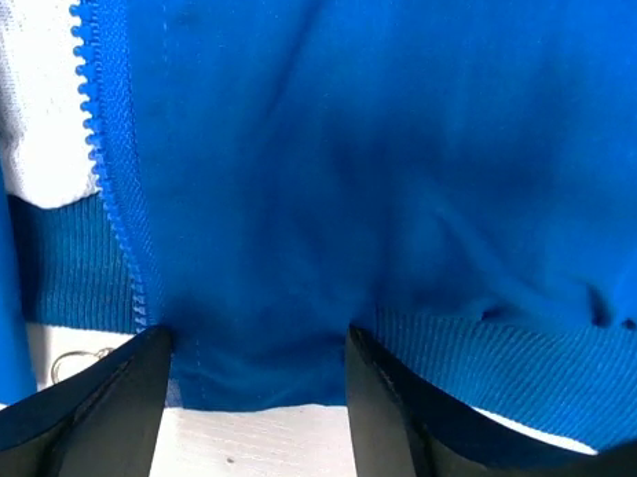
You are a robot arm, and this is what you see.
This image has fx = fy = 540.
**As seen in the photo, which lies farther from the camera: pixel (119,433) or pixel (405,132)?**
Pixel (405,132) is further away.

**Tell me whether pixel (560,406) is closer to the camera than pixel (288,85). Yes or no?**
no

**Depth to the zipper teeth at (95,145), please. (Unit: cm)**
12.3cm or so.

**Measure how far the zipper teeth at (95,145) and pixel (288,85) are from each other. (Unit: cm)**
That's roughly 4.7cm.

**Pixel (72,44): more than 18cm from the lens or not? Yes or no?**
no

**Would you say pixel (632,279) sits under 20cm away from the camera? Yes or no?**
yes

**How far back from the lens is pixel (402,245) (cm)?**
It's 13.0cm away.

